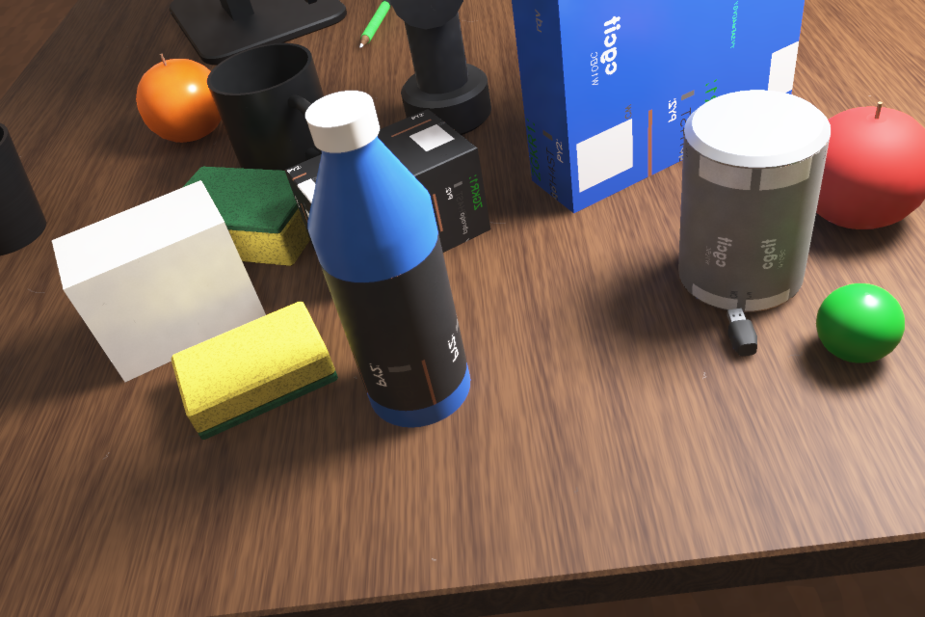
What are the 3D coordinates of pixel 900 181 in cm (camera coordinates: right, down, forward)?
(25.5, -7.4, 46.4)

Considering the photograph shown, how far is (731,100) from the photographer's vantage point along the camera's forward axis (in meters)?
0.443

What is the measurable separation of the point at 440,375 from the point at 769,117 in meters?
0.224

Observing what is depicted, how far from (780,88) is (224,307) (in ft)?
1.444

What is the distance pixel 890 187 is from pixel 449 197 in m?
0.268

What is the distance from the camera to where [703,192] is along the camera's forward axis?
0.431 metres

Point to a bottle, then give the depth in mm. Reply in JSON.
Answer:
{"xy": [384, 267], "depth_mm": 371}

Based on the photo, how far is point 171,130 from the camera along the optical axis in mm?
703

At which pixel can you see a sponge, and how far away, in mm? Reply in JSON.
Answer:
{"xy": [251, 369], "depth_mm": 470}

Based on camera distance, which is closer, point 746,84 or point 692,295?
point 692,295

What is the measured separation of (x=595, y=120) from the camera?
531mm

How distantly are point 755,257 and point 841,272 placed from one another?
0.083 m

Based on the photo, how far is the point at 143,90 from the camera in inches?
27.31

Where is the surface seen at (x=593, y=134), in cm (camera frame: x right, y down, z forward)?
(8.8, -11.7, 53.7)

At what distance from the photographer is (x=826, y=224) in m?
0.522

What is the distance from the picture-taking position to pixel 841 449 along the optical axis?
399 mm

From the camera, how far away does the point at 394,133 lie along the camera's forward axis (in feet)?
1.816

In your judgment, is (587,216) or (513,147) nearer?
(587,216)

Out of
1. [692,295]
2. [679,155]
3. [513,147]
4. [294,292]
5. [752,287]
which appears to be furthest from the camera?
[513,147]
